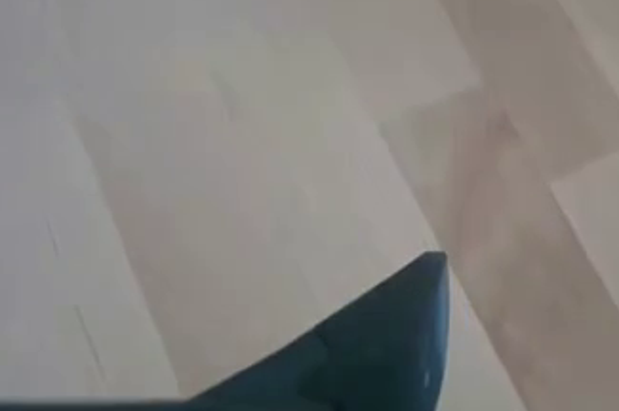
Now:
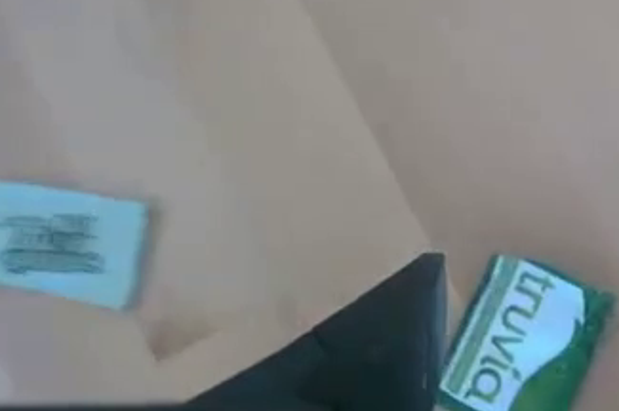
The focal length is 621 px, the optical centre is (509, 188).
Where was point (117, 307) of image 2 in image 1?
out of view
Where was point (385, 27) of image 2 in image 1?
[171, 196]
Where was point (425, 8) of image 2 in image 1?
[215, 183]
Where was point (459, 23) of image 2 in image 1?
[248, 201]
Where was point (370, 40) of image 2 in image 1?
[153, 208]
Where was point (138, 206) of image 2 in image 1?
out of view
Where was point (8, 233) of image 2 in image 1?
out of view
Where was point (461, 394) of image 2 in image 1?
out of view
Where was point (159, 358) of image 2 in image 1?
out of view
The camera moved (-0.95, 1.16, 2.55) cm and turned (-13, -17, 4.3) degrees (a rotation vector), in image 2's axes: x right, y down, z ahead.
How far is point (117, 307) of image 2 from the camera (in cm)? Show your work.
In image 1: out of view, so can't triangulate
Depth ≈ 19.4 cm
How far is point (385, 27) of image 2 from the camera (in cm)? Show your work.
In image 1: (171, 196)
Lens distortion: small
Corrected for the turn = (171, 196) rotated by (13, 17, -4.3) degrees = (375, 76)
Shift in y = 76 - 27 = 49 px
Pixels from centre = 76 - 188 = -112 px
Depth = (focal length · move down - pixels from centre · move ahead) / shift = (621 · 1.16 - (-112) · 2.55) / 49 = (720.36 - (-285.6)) / 49 = 1005.96 / 49 = 20.5 cm
